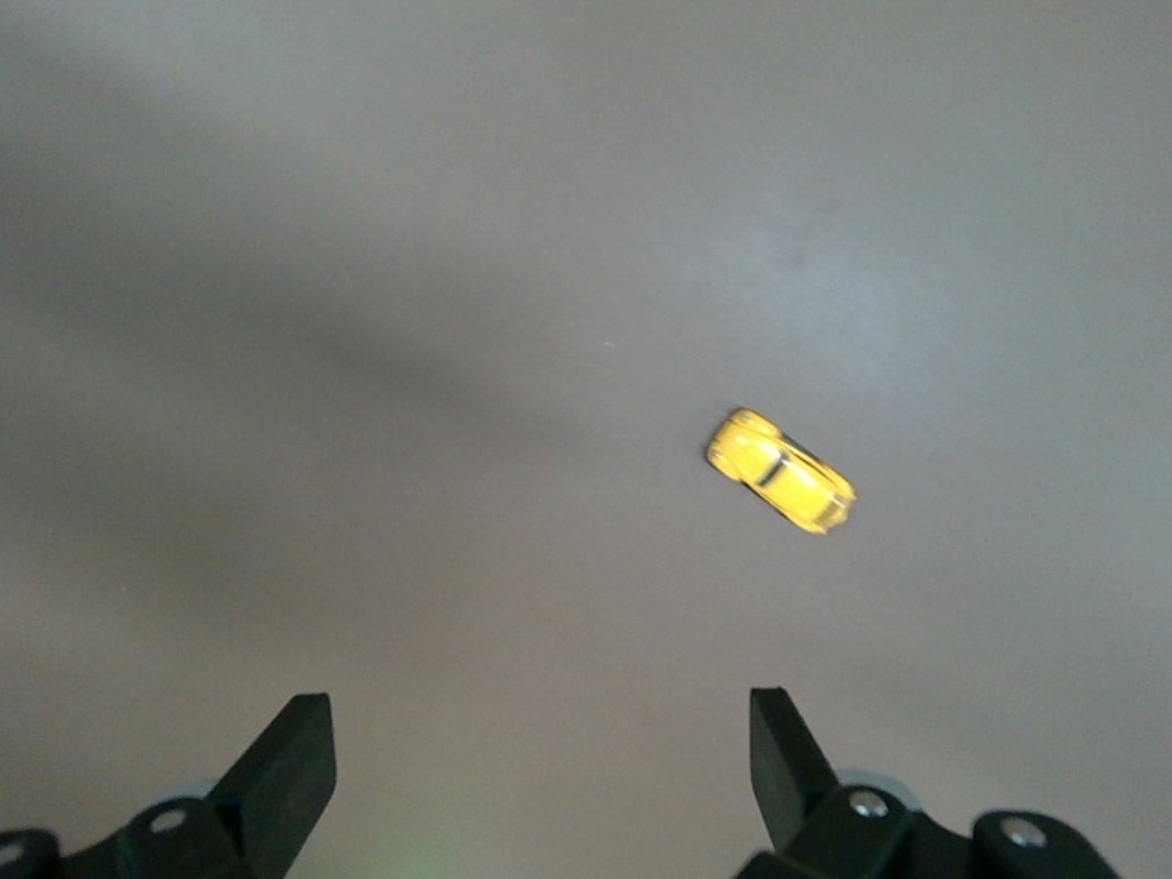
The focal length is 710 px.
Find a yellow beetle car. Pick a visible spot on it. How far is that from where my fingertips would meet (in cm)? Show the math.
Where the fingertips would meet: at (543, 700), depth ≈ 16.4 cm
Yellow beetle car: at (782, 473), depth ≈ 47.7 cm
Ahead = object depth - fingertip depth = 47.7 - 16.4 = 31.3 cm
Right of the fingertips ≈ 14.0 cm
Down from the fingertips ≈ -3.9 cm
Distance = √(ahead² + right² + down²) = √(31.3² + 14.0² + (-3.9)²) = 34.5 cm
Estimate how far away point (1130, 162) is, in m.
0.456
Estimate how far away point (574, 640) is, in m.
0.546
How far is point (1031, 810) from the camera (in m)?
0.570
